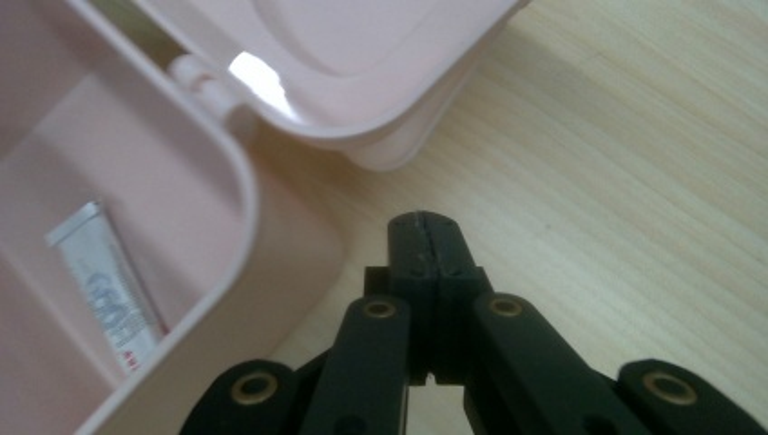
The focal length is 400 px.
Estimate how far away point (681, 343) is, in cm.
19.1
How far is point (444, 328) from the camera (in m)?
0.079
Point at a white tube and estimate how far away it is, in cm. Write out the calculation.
Position in the image: (109, 290)
Edge pixels: (87, 301), (132, 274)
Size in pixels = sqrt((132 - 87)^2 + (301 - 274)^2) = 52 px
Physical size ≈ 3.0 cm
Depth = focal length * physical size / size in pixels = 400 * 3.0 / 52 = 23.1 cm
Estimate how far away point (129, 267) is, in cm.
22.6
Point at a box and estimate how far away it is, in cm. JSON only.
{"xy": [225, 182], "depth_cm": 22.8}
